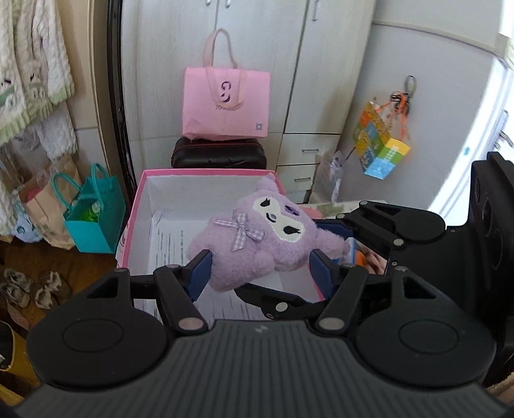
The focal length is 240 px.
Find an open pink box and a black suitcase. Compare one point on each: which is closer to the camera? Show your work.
Open pink box: at (137, 209), depth: about 27.7 cm
Black suitcase: at (218, 158), depth: about 83.4 cm
Depths: 27.7 < 83.4
Closer: open pink box
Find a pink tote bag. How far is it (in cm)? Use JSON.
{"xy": [225, 103], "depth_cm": 79.8}
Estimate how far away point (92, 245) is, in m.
0.77
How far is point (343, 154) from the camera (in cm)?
120.8
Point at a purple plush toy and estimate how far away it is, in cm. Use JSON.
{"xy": [257, 244], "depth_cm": 15.2}
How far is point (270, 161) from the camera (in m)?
1.19
